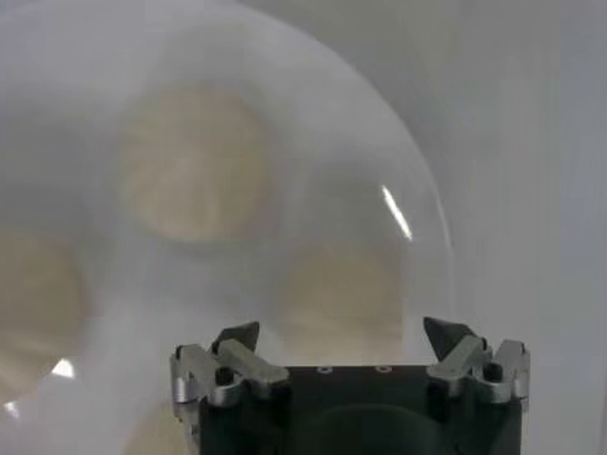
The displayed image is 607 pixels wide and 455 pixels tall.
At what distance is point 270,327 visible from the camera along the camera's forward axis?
0.782 feet

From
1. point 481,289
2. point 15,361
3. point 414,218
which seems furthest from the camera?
point 481,289

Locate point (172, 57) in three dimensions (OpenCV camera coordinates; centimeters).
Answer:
(-6.7, -8.7, 21.3)

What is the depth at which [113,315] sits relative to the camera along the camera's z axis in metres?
0.216

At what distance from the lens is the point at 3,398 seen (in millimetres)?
202

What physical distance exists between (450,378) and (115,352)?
16.8cm

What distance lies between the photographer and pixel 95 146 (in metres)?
0.211

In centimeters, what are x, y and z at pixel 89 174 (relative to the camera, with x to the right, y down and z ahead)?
(-10.8, -2.6, 21.2)

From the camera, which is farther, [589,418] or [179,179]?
[589,418]

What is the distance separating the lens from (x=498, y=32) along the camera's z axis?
0.287 m

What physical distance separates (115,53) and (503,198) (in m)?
0.259

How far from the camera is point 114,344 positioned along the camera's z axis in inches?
8.51

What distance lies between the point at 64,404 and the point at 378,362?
176 millimetres

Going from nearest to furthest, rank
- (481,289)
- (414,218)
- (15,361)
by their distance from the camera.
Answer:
1. (15,361)
2. (414,218)
3. (481,289)

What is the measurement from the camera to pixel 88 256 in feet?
0.698

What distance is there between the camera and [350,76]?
0.229m

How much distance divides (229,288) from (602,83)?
0.331m

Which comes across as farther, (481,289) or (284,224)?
(481,289)

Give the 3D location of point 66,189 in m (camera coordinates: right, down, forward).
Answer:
(-0.118, -0.019, 0.209)

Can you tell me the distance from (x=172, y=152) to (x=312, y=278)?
0.346ft

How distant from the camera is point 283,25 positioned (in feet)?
0.720

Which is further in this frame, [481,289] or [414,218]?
[481,289]

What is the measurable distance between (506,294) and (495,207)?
6.5 centimetres
